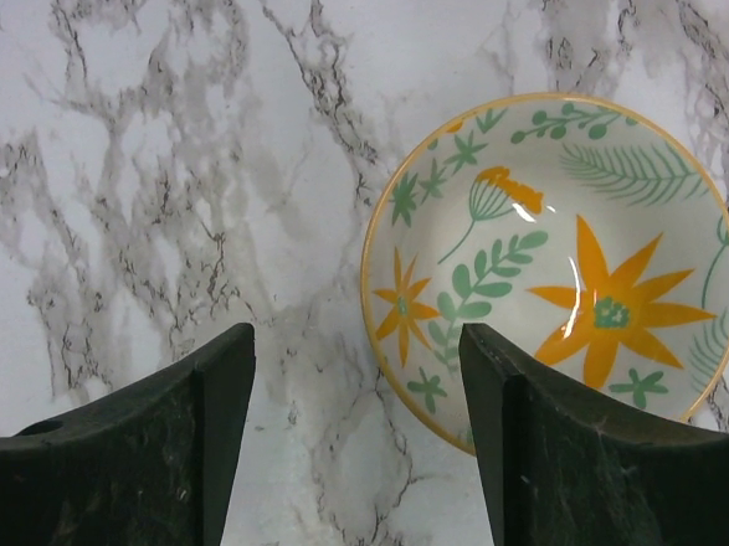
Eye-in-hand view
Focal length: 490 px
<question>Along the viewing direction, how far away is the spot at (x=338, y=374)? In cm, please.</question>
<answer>It's about 20.7 cm away.</answer>
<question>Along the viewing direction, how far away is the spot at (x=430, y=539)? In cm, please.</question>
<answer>Approximately 20.2 cm.</answer>
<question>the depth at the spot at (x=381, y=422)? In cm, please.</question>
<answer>I'd say 20.5 cm.</answer>
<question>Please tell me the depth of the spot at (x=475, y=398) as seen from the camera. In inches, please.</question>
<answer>Close to 5.2 in.</answer>
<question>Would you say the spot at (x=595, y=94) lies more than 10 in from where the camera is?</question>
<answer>No</answer>
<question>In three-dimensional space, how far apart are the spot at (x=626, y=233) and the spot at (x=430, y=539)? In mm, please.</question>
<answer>It comes to 146 mm.</answer>
